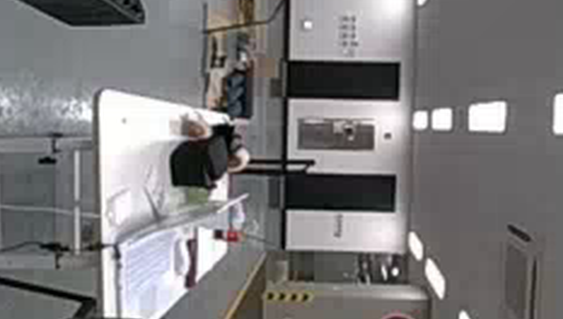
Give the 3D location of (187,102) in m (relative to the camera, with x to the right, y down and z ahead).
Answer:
(-0.706, -0.432, 4.099)

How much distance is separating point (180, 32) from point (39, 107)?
1902 millimetres

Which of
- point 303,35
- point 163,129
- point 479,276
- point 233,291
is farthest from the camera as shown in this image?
point 303,35

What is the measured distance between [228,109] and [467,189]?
2784 millimetres

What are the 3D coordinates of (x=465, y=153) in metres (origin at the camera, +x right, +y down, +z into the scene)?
(2.113, -0.070, 5.835)

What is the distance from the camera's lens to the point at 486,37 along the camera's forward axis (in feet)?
16.786

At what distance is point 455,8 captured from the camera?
6455 millimetres

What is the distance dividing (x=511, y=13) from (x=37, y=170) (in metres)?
3.963

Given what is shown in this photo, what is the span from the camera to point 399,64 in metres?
9.468

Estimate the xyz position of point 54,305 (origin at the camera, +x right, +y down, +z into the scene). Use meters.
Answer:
(-0.987, 0.643, 2.379)

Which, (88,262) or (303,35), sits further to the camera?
(303,35)

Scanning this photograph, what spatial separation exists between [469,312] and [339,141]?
4.674 m

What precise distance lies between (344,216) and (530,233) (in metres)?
5.767

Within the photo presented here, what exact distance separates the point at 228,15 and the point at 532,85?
3023 millimetres

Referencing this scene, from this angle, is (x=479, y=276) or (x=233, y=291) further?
(x=233, y=291)

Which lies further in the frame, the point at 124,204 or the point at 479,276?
the point at 479,276

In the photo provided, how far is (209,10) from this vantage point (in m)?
4.762

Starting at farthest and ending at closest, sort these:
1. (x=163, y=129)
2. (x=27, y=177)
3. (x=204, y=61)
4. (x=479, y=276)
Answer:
(x=479, y=276)
(x=204, y=61)
(x=27, y=177)
(x=163, y=129)

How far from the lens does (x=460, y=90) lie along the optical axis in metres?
6.074

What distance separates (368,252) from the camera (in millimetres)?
9539

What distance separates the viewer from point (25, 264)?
1.238 m

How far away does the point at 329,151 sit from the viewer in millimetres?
9586

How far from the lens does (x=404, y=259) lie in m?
9.501
